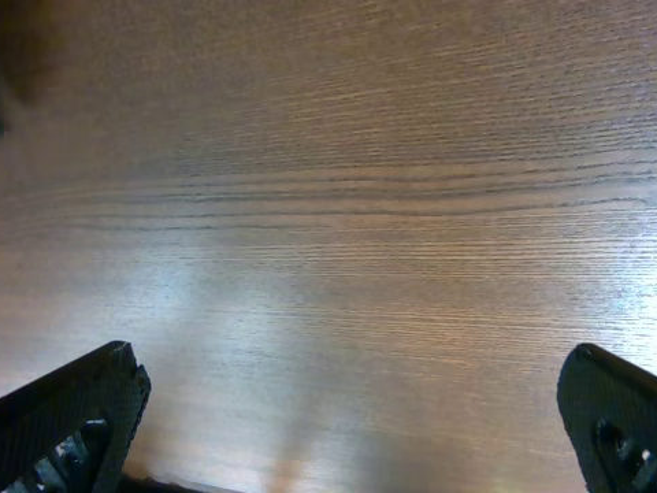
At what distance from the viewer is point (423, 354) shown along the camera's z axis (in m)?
0.288

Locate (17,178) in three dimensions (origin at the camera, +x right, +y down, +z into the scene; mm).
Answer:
(-237, -52, 348)

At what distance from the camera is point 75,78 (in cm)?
28.4

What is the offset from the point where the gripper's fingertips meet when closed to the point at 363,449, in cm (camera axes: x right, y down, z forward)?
(2.4, 12.9, 26.2)

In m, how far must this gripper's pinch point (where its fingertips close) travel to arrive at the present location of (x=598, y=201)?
0.178

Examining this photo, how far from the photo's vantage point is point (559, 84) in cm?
19.1

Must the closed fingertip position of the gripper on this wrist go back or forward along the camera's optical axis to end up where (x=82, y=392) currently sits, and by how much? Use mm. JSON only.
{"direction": "back", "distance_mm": 17}

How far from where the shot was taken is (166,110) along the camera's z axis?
0.888ft

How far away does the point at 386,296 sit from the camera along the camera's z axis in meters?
0.278

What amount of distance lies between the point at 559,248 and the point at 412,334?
105 mm

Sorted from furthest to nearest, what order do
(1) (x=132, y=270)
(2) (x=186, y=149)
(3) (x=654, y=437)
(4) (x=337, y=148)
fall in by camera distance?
(1) (x=132, y=270), (2) (x=186, y=149), (4) (x=337, y=148), (3) (x=654, y=437)

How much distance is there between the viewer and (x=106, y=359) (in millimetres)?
87

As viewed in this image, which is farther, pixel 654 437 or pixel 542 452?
pixel 542 452

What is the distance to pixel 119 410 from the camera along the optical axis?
8.9cm

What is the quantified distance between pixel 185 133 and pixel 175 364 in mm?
212

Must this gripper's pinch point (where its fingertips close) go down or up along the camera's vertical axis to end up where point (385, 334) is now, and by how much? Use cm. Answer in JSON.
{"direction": "down", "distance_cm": 2.4}

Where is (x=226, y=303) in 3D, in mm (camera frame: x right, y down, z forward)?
(-75, 42, 332)

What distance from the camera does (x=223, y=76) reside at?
247mm

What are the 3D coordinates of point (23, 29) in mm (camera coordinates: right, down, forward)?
(-187, -134, 280)

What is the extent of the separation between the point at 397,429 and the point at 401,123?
0.227m

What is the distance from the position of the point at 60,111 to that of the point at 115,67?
62 millimetres

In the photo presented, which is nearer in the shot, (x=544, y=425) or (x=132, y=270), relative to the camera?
(x=544, y=425)

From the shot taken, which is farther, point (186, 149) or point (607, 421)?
point (186, 149)

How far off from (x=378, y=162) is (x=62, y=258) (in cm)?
28.7

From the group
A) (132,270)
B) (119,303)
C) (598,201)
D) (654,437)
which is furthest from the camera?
(119,303)

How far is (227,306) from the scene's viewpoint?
0.333m

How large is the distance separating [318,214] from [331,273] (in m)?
0.041
